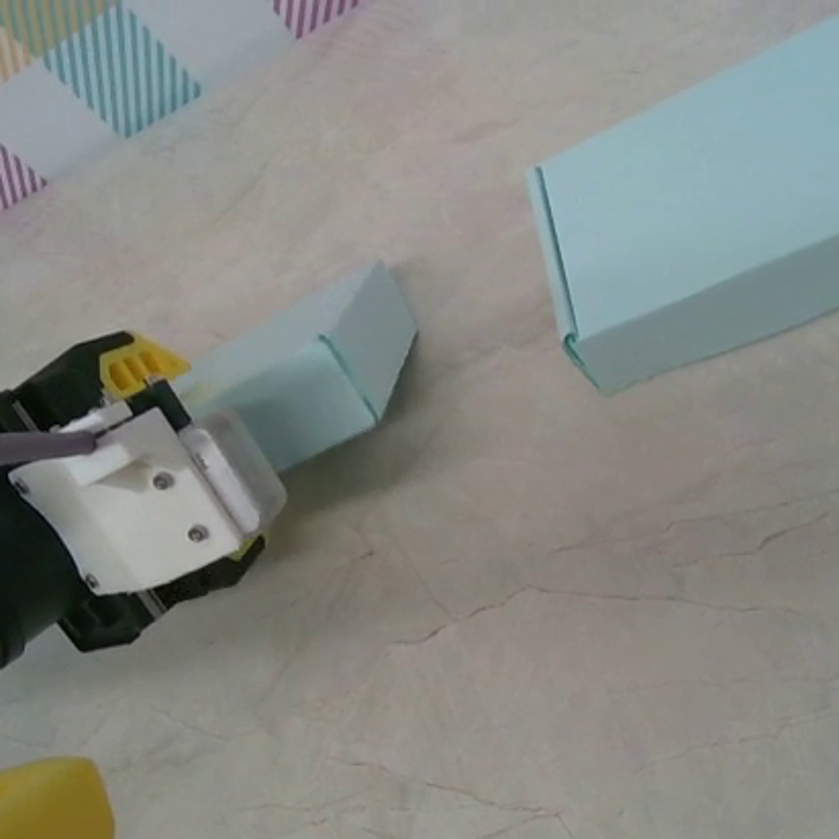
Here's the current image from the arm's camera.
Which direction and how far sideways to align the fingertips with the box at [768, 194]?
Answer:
9.8 centimeters right
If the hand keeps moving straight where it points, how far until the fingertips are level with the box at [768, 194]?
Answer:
about 24.2 centimeters
